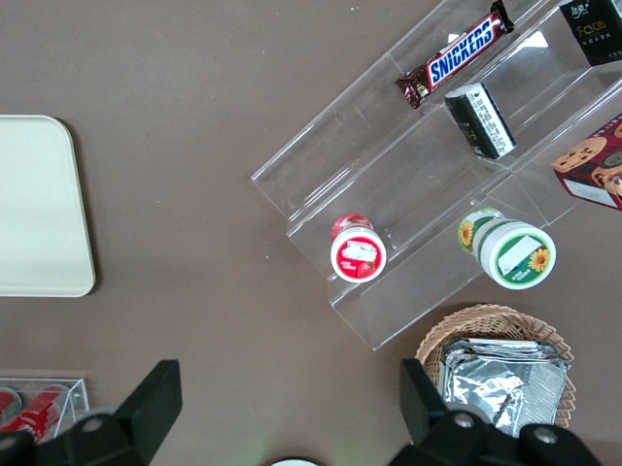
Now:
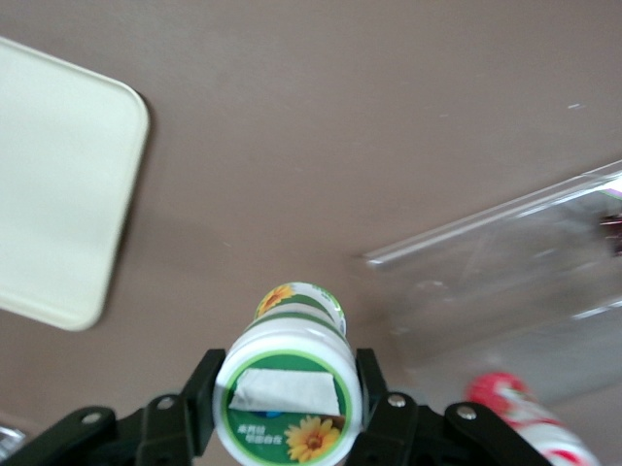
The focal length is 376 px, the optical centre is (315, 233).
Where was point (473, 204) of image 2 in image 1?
[312, 109]
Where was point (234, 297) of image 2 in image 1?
[177, 237]
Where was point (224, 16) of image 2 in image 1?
[88, 43]
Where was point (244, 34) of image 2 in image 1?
[106, 50]
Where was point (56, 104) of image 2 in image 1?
[7, 146]
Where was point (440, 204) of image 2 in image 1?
[288, 118]
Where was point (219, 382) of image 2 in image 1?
moved
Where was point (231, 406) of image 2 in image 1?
moved
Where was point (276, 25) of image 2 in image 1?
[124, 35]
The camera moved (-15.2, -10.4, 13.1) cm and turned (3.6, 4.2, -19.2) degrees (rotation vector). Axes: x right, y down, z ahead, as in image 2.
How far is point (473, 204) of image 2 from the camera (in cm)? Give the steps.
In image 1: (312, 109)
Lens distortion: small
Without the rotation = (312, 109) rotated by (-3.6, -4.2, 19.2) degrees = (322, 136)
Disparity in x = 322 - 473 = -151 px
Pixels from centre = 322 - 315 = 7 px
Depth = (focal length * move right - pixels from centre * move ahead) / disparity = (376 * (-15.2) - 7 * 13.1) / (-151) = (-5715.2 - 91.7) / (-151) = -5806.9 / (-151) = 38.5 cm
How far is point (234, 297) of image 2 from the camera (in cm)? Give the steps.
In image 1: (177, 237)
Lens distortion: small
Without the rotation = (177, 237) rotated by (-3.6, -4.2, 19.2) degrees = (148, 209)
Disparity in y = 209 - 297 = -88 px
Pixels from centre = 209 - 233 = -24 px
Depth = (focal length * move down - pixels from centre * move ahead) / disparity = (376 * (-10.4) - (-24) * 13.1) / (-88) = (-3910.4 - (-314.4)) / (-88) = -3596 / (-88) = 40.9 cm
